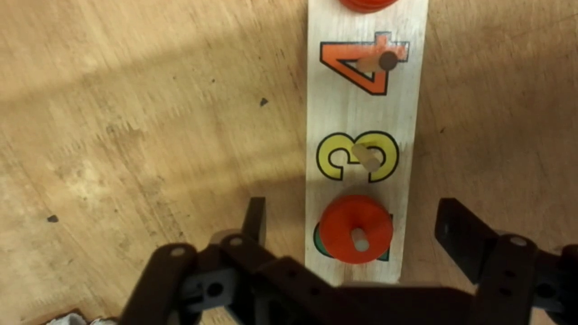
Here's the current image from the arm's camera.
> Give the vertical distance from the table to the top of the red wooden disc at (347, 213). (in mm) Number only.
23
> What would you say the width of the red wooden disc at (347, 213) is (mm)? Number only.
37
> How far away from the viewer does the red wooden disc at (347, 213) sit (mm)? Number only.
166
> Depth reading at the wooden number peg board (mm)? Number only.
159
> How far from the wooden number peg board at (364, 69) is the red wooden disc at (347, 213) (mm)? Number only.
71
